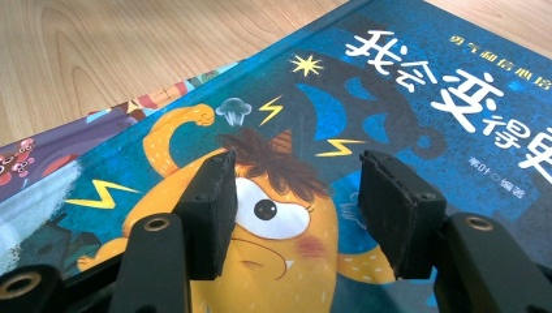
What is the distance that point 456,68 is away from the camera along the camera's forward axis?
0.15 m

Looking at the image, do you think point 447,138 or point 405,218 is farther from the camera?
point 447,138

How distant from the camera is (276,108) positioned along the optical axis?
5.28 inches

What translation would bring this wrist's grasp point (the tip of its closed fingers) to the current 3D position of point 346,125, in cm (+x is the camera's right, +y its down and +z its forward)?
(2.4, -2.0, 1.6)

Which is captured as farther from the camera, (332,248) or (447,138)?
(447,138)

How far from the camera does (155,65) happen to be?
19.4 cm

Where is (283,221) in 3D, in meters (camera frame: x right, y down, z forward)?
(0.003, 0.024, 0.106)

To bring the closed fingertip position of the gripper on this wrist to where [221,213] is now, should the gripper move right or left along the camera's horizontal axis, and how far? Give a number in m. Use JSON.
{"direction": "left", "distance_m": 0.023}

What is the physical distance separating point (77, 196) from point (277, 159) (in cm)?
8.2

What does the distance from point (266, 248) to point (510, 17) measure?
26.0 cm

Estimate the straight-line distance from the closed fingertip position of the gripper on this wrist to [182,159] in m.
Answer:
0.05

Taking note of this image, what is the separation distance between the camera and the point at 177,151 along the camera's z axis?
0.402ft

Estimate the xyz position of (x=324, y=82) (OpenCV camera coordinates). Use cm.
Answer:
(2.5, -3.7, 14.2)

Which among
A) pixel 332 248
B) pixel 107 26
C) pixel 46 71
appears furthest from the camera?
pixel 107 26

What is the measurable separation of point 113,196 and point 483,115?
166 millimetres

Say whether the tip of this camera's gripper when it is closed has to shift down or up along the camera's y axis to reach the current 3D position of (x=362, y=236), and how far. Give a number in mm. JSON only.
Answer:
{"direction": "down", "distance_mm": 22}

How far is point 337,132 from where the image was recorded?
4.97 inches

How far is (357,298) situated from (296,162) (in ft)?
0.18

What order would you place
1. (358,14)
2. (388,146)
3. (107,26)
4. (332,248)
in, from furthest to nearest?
(107,26) > (358,14) > (388,146) > (332,248)

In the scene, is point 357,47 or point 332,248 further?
point 357,47

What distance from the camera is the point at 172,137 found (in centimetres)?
12.7

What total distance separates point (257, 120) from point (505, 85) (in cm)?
12.5

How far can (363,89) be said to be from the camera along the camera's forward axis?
0.14 metres

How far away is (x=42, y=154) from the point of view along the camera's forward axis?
0.13 meters

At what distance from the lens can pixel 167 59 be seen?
19.8cm

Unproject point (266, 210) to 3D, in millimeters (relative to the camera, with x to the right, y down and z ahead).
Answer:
(-3, 21, 108)

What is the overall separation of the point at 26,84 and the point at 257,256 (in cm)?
20.0
